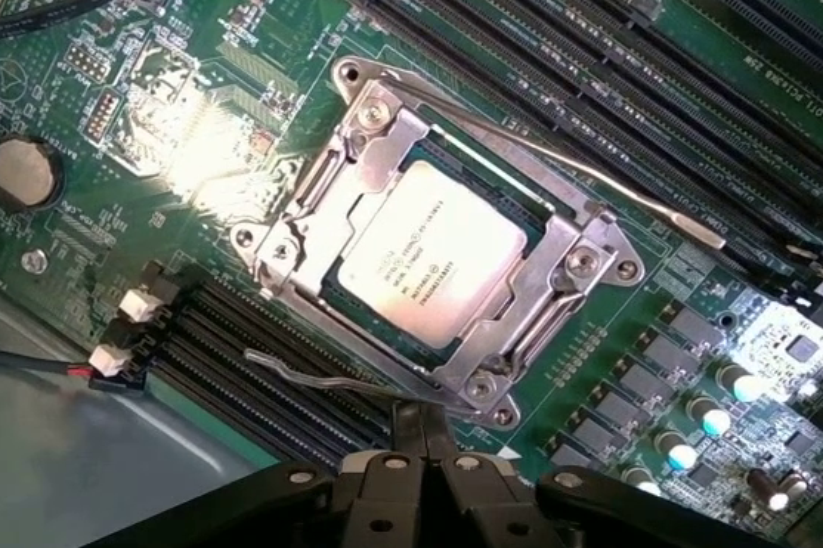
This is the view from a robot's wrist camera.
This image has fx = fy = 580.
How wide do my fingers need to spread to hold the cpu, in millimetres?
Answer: 37 millimeters
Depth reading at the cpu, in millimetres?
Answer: 158 millimeters
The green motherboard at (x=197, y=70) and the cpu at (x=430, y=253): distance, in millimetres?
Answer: 83 millimeters
